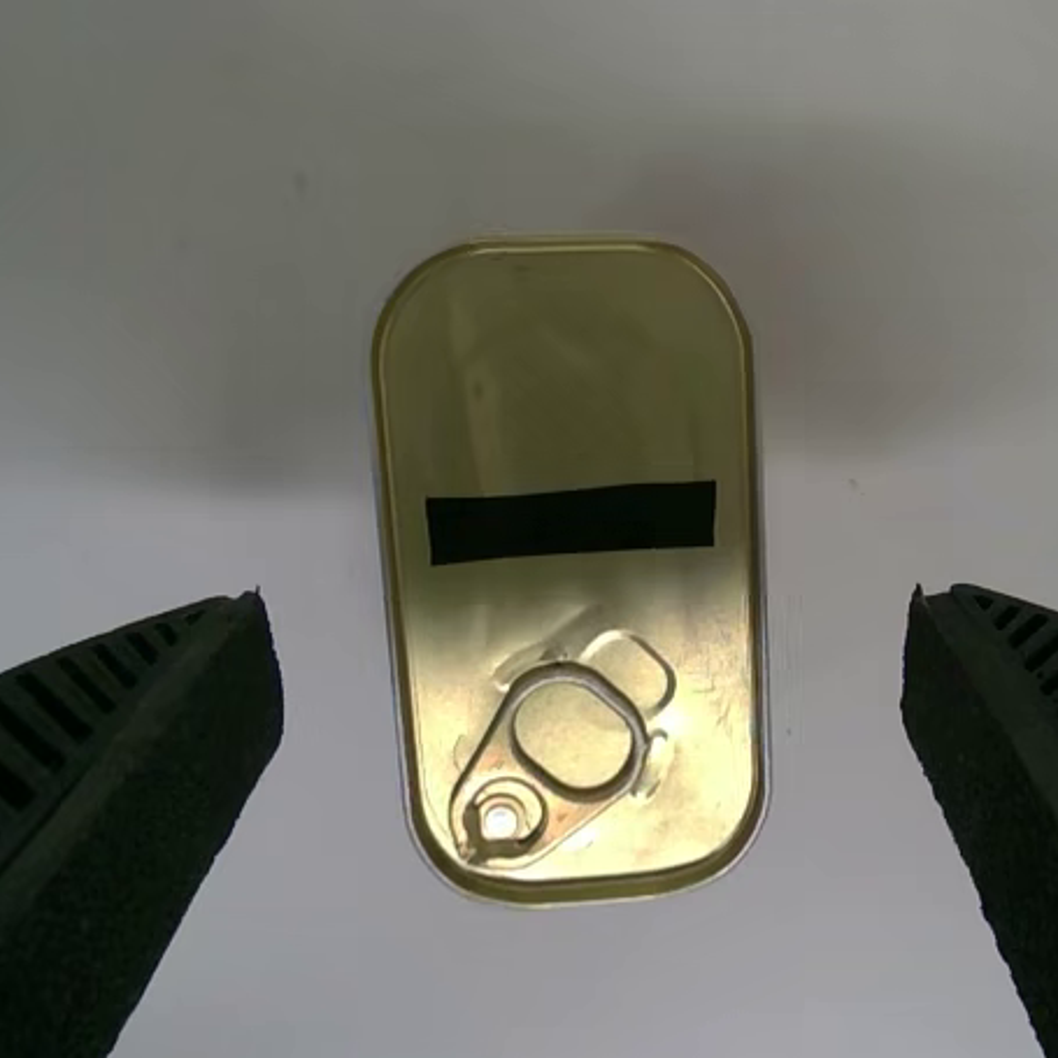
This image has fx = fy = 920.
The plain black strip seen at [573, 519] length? 43 millimetres
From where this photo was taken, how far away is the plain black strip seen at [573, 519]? 138 millimetres
